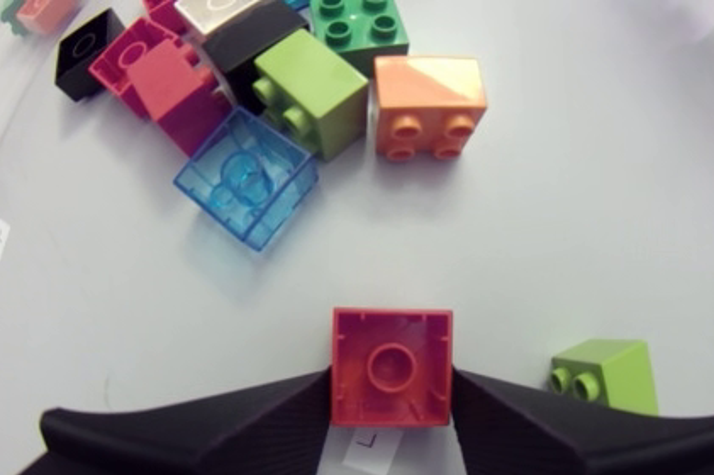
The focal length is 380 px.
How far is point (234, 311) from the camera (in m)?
0.119
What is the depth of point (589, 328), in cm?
12.8
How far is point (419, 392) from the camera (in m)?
0.097
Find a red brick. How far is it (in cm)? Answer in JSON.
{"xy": [392, 360], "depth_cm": 9.7}
